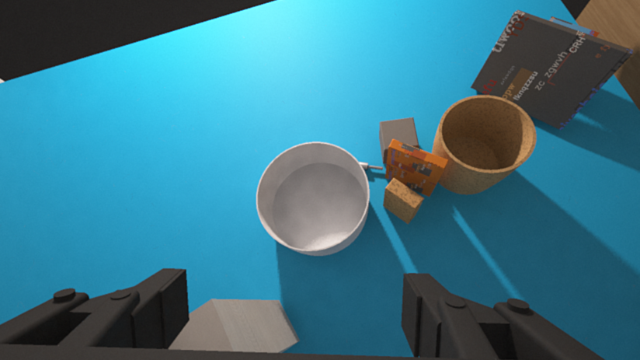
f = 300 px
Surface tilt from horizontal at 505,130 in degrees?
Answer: 86°
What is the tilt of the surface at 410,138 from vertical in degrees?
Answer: 90°
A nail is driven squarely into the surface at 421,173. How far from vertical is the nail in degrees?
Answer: 90°
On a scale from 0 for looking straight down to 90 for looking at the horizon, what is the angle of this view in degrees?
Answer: 23°
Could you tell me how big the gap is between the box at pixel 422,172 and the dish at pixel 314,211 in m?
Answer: 0.027 m
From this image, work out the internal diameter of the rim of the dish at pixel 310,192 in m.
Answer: 0.117 m
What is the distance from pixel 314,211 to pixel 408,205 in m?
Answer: 0.112 m
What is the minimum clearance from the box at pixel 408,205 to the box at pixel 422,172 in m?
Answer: 0.019 m
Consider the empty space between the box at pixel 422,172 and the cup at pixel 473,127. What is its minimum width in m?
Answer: 0.005 m
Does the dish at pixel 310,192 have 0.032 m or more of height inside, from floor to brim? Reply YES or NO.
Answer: YES
